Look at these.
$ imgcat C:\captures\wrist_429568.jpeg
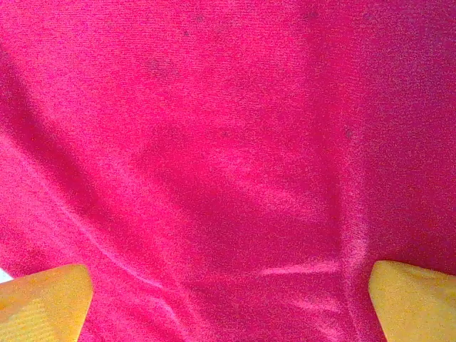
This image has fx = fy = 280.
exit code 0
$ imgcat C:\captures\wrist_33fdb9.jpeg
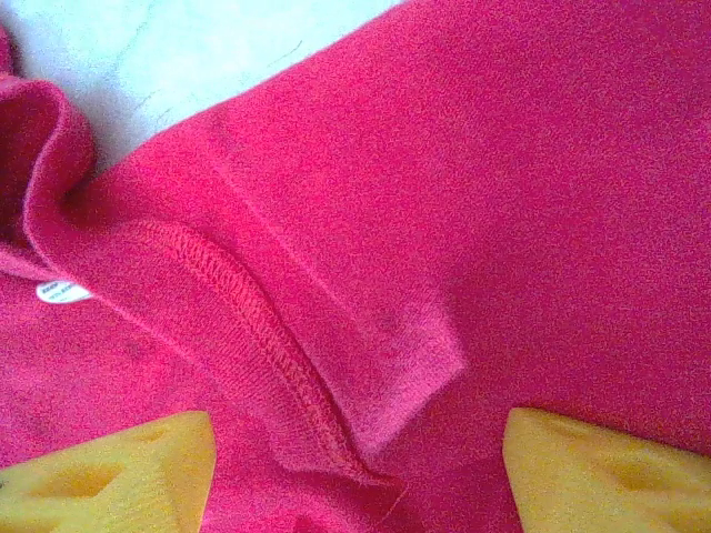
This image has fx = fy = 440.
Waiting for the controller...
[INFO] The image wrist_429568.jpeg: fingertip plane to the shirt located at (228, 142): 1.1 inches
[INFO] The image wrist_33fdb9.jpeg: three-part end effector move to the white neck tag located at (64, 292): left 3.5 inches; up 0.3 inches; forward 1.8 inches
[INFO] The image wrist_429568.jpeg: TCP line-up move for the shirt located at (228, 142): left 0.0 inches; up 1.5 inches
